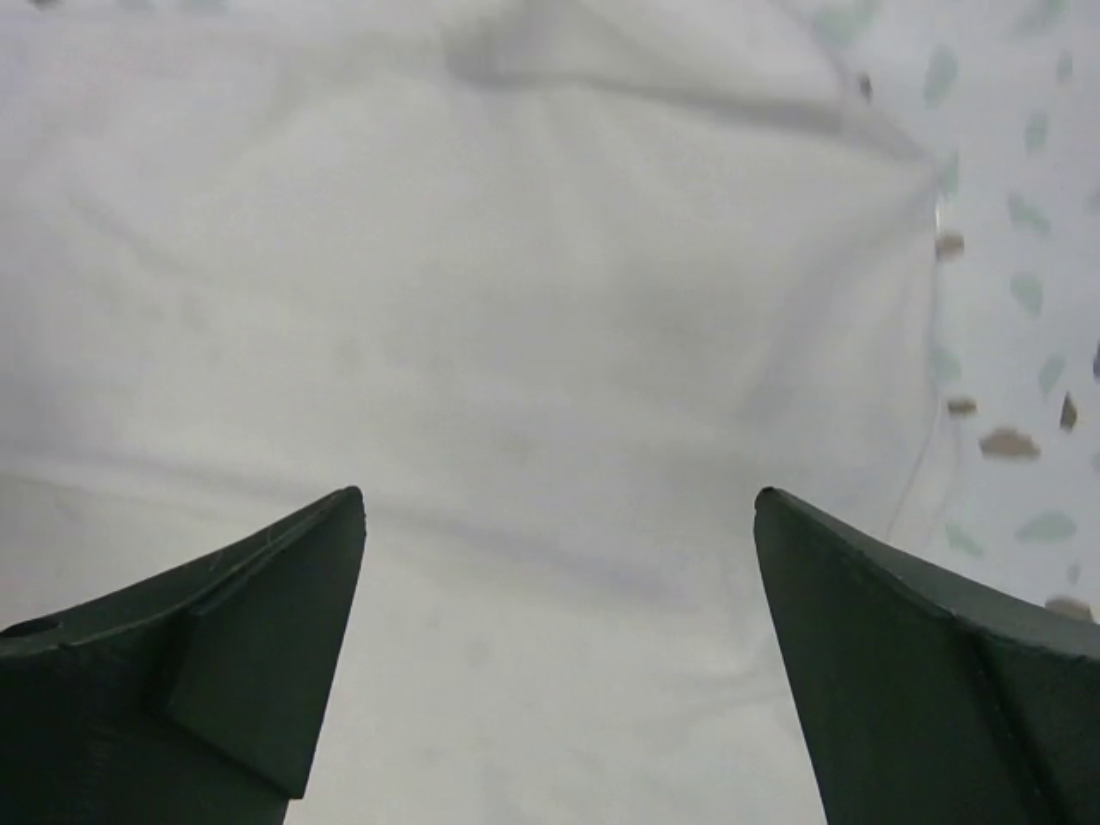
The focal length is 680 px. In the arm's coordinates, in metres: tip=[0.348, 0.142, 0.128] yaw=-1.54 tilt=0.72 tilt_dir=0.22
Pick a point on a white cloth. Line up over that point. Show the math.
White cloth: pixel (514, 325)
Where the gripper would land: (610, 418)
Gap right in the image ≈ -0.038 m
Gap up in the image ≈ 0.036 m
Image right, in the arm's axes = (cos(yaw), sin(yaw)) = (cos(-1.54), sin(-1.54)) = (0.031, -1.000)
Image up, in the arm's axes = (-sin(yaw), cos(yaw)) = (1.000, 0.031)
Move = gap right * image right + gap up * image up = -0.038 * (0.031, -1.000) + 0.036 * (1.000, 0.031) = (0.035, 0.039) m
Goal = tip + move = (0.348, 0.142) + (0.035, 0.039) = (0.383, 0.181) m
Length of the move = sqrt(0.035^2 + 0.039^2) = 0.052 m
Lined up before moving (within 0.02 m)? 0.052 >= 0.02, so no
